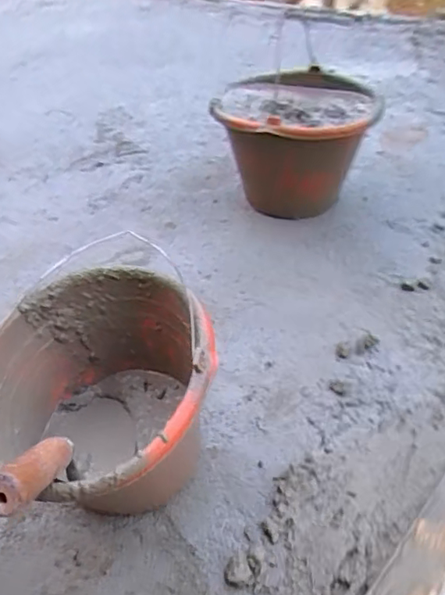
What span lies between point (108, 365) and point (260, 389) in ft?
0.609

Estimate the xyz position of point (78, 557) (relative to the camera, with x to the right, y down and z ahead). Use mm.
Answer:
(-145, 260, 514)

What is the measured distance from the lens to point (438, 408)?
0.638m

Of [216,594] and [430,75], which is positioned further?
[430,75]

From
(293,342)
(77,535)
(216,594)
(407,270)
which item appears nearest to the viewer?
(216,594)

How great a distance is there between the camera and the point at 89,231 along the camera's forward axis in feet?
3.216

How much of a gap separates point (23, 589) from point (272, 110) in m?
0.769

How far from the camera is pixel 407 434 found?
2.005ft

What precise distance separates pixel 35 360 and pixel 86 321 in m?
0.071

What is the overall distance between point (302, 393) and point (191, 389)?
0.800ft

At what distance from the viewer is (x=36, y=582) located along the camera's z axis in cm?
49.3

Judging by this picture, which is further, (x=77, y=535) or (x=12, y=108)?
(x=12, y=108)

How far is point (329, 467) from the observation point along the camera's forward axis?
0.580 m

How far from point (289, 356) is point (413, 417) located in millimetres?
168

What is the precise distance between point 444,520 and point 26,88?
1406 mm

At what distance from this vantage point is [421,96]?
50.91 inches

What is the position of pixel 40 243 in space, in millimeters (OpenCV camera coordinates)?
(-304, -84, 935)

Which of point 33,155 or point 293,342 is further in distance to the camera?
point 33,155

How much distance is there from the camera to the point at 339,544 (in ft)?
1.689

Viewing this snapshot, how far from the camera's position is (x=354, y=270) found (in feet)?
2.779

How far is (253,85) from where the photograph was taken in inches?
39.06

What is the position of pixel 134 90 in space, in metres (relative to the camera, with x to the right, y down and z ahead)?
(-0.216, -0.487, 1.438)

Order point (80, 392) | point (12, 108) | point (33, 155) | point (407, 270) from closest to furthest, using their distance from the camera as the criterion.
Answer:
1. point (80, 392)
2. point (407, 270)
3. point (33, 155)
4. point (12, 108)
